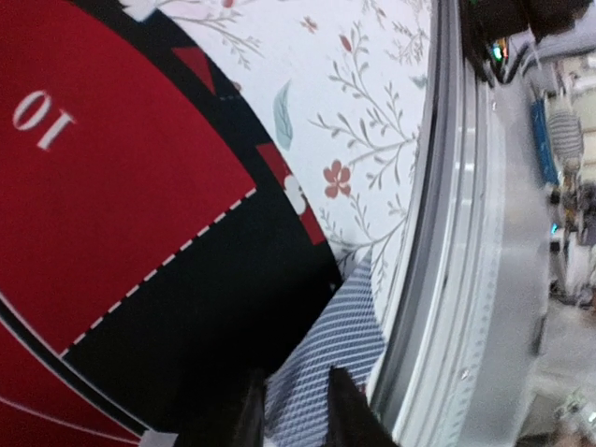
[INFO] depth reading for the spot at (505, 65): 13.6 inches
[INFO] the spot at (232, 12) → the spot at (98, 65) length: 2.4 inches
[INFO] the spot at (228, 115)–the spot at (358, 327) distance: 4.1 inches
[INFO] the spot at (422, 230) z distance from camera: 7.9 inches
